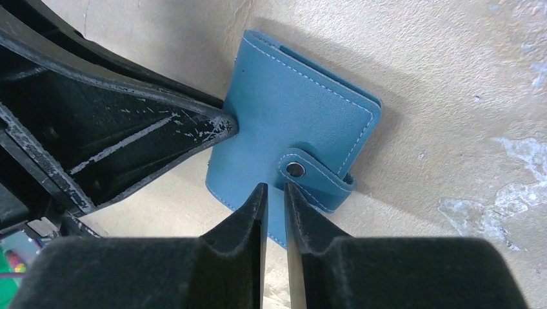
> Measured from the camera, is the spot at pixel (x=202, y=229) farther than the spot at pixel (x=324, y=69)? Format: JSON
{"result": true}
> Which is nearest the camera out of the spot at pixel (x=437, y=224) and the spot at pixel (x=186, y=217)? Format: JSON
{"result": "spot at pixel (x=437, y=224)"}
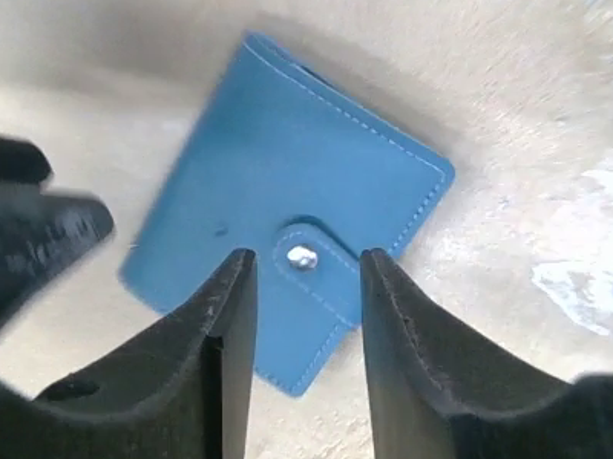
> Measured from the camera, is the spot at pixel (x=567, y=103) farther than the spot at pixel (x=72, y=46)? Format: JSON
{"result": false}
> Which is nearest the camera out of the spot at pixel (x=69, y=291) and the spot at pixel (x=368, y=199)? Format: JSON
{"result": "spot at pixel (x=368, y=199)"}
